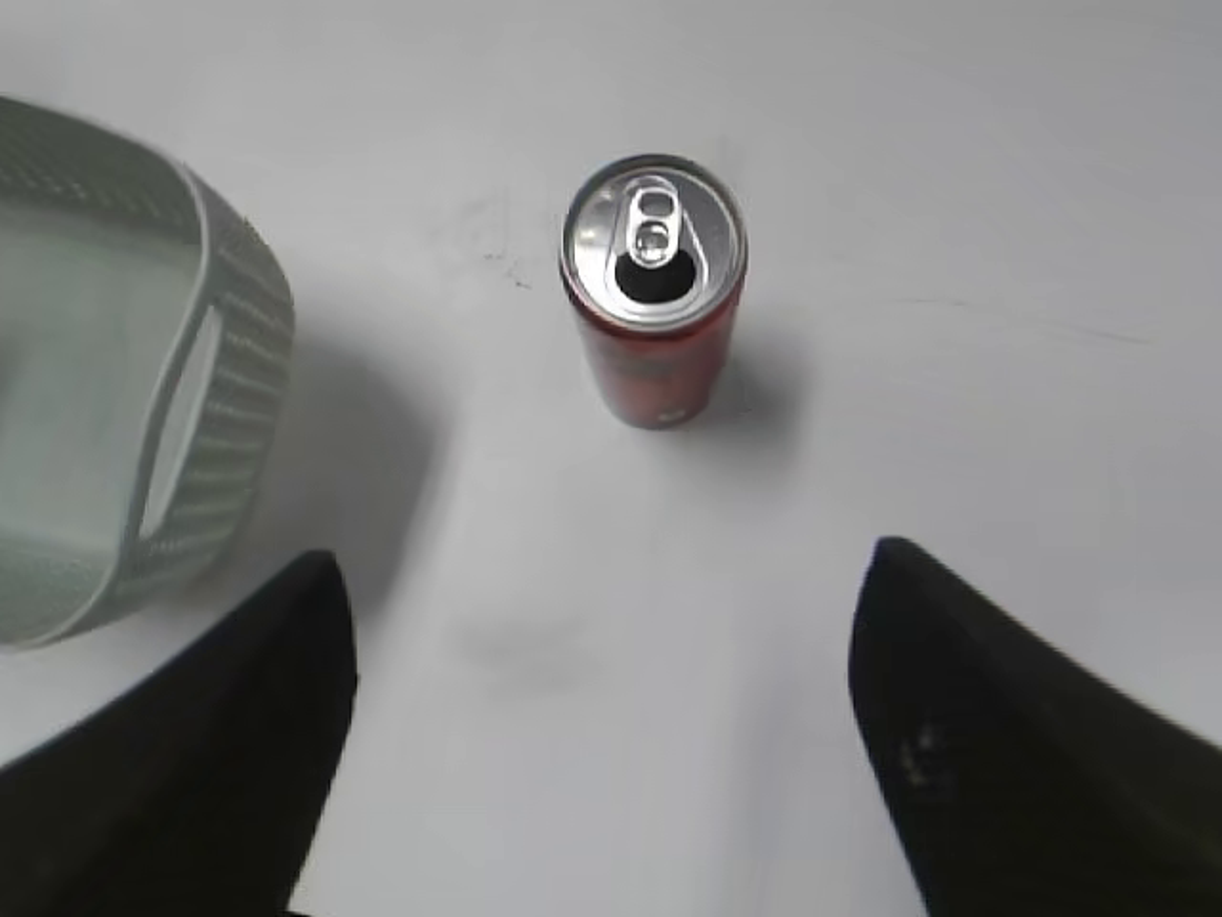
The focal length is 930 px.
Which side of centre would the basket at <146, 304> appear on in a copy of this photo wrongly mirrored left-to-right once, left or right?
right
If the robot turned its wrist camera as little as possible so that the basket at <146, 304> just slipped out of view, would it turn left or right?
right
